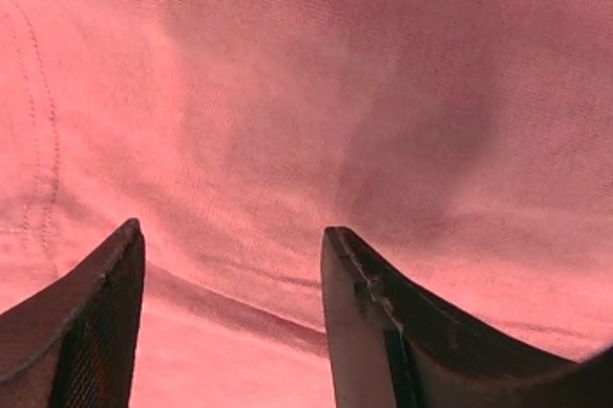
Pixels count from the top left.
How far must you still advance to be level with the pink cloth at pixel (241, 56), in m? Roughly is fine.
About 0.03 meters.

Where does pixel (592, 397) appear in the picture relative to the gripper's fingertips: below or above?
Below.

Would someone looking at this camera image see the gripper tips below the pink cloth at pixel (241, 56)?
Yes.

